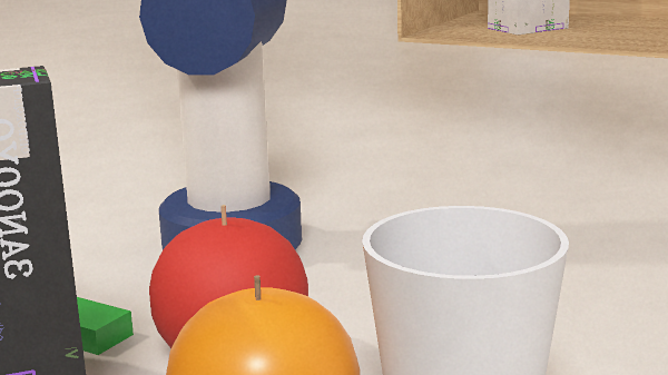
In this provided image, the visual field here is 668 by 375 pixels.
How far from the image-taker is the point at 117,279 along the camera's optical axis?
644 millimetres

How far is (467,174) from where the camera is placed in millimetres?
835

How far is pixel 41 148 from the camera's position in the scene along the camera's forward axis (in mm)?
400

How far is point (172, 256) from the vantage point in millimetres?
501

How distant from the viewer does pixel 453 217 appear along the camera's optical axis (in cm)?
44.7

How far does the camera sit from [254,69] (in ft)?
2.100

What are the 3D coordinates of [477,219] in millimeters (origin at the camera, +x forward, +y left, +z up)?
(445, -63, -14)

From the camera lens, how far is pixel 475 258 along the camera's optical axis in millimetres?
449

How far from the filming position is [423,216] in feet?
1.457

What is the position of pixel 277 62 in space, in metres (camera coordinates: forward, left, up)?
(1.327, 0.074, 0.164)

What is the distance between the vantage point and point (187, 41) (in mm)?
613

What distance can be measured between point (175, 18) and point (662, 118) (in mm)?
561

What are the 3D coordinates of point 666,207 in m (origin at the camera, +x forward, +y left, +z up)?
(0.742, -0.242, -0.015)
